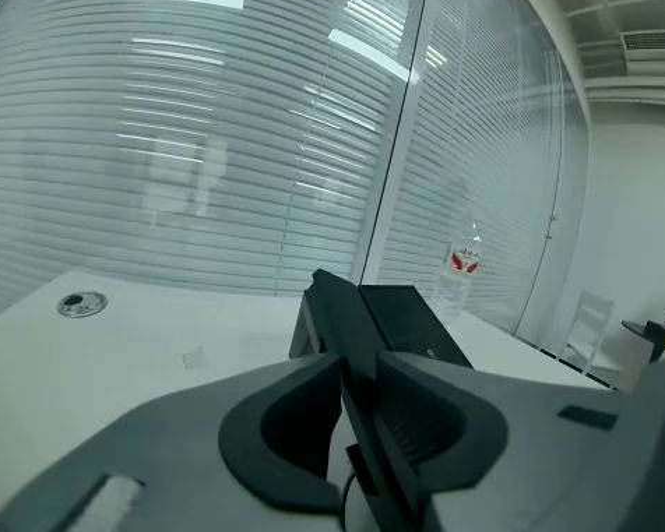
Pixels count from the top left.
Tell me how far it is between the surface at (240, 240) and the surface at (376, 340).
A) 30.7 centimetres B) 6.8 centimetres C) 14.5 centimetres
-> A
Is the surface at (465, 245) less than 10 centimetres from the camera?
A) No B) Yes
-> A
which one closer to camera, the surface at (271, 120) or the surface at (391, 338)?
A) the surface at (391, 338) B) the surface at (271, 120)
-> A
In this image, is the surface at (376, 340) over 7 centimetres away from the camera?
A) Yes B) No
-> A
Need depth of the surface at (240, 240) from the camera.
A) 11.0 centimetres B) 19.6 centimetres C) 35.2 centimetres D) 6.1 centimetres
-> C
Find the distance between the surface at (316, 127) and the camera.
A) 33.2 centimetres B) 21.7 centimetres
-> A
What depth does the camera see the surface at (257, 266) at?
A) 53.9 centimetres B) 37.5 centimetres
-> B
